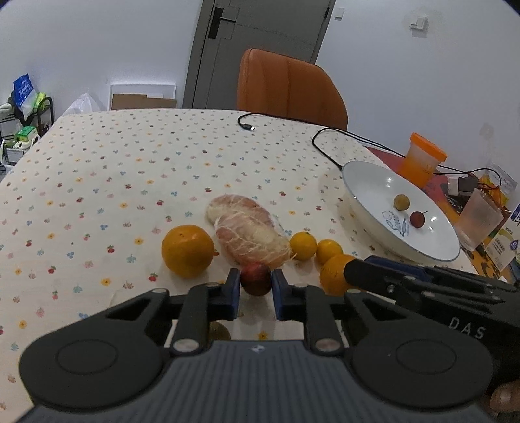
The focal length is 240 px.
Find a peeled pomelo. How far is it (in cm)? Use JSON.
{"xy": [246, 234], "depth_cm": 19.3}
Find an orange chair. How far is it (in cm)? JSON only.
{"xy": [289, 87], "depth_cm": 67.2}
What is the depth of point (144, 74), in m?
1.25
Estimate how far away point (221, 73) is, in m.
1.40
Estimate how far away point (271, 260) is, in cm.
18.0
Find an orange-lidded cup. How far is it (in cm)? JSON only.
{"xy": [421, 159], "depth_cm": 44.2}
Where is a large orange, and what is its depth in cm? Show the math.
Pixel: (188, 250)
Edges: (168, 231), (206, 269)
Span in the image = √((206 - 168)² + (269 - 231)²) = 54 px
Actual span ≈ 3.8 cm
Distance = focal length · actual span / span in the image = 240 · 3.8 / 54 = 16.9 cm
